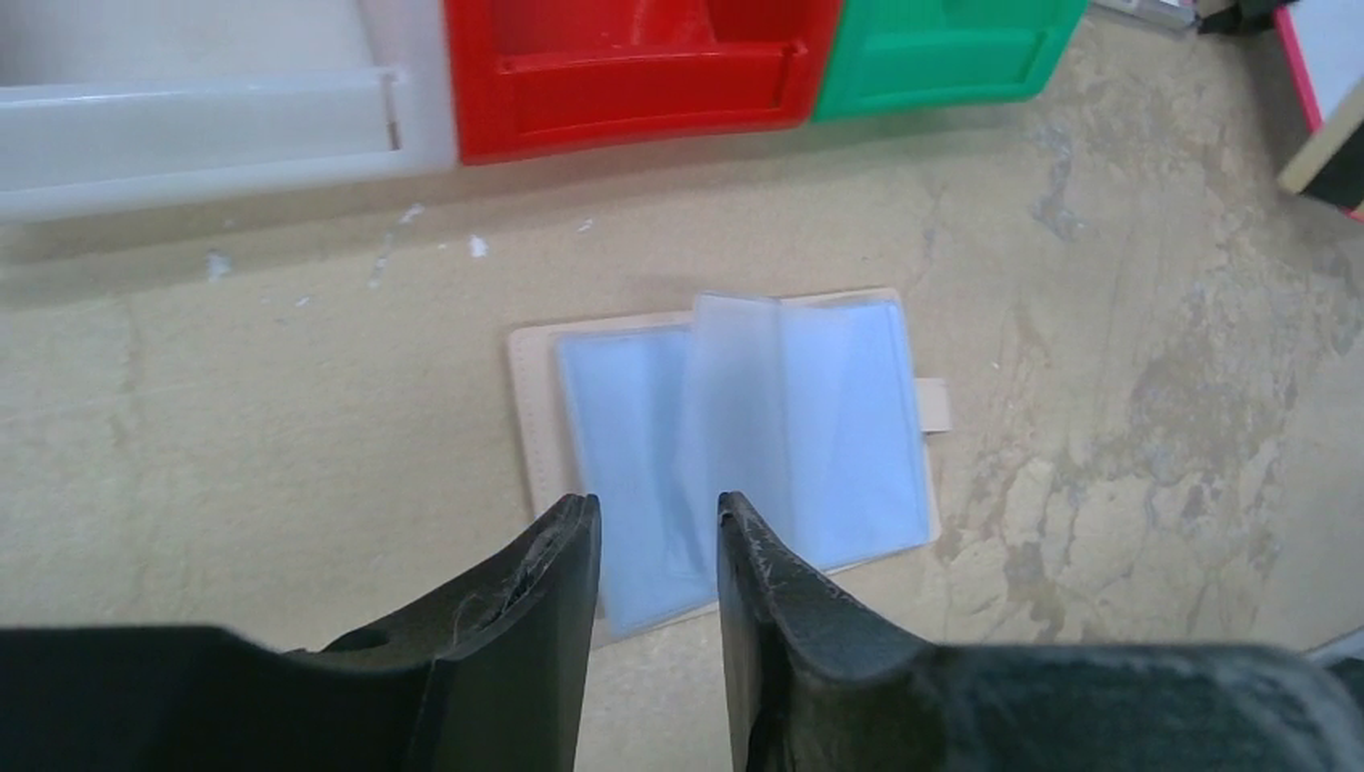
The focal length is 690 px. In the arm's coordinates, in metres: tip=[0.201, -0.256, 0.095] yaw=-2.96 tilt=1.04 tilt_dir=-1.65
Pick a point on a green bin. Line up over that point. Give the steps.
Green bin: at (925, 52)
Going straight down, the gripper lands at: (563, 504)
Error right in the image ≈ 0.110 m
Error up in the image ≈ 0.159 m
Image right, in the arm's axes = (cos(yaw), sin(yaw)) = (cos(-2.96), sin(-2.96)) = (-0.984, -0.181)
Image up, in the arm's axes = (-sin(yaw), cos(yaw)) = (0.181, -0.984)
Move = error right · image right + error up · image up = 0.110 · (-0.984, -0.181) + 0.159 · (0.181, -0.984) = (-0.079, -0.176) m
Goal = tip + move = (0.201, -0.256) + (-0.079, -0.176) = (0.122, -0.432) m
Length of the move = √((-0.079)² + (-0.176)²) = 0.193 m
Lined up before moving (within 0.02 m)? 0.193 ≥ 0.02, so no
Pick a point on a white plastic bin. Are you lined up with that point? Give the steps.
White plastic bin: at (182, 100)
Going straight down, the gripper lands at: (563, 504)
Error right in the image ≈ -0.101 m
Error up in the image ≈ 0.088 m
Image right, in the arm's axes = (cos(yaw), sin(yaw)) = (cos(-2.96), sin(-2.96)) = (-0.984, -0.181)
Image up, in the arm's axes = (-sin(yaw), cos(yaw)) = (0.181, -0.984)
Move = error right · image right + error up · image up = -0.101 · (-0.984, -0.181) + 0.088 · (0.181, -0.984) = (0.115, -0.068) m
Goal = tip + move = (0.201, -0.256) + (0.115, -0.068) = (0.316, -0.324) m
Length of the move = √(0.115² + (-0.068)²) = 0.134 m
Lined up (within 0.02 m)? 0.134 ≥ 0.02, so no
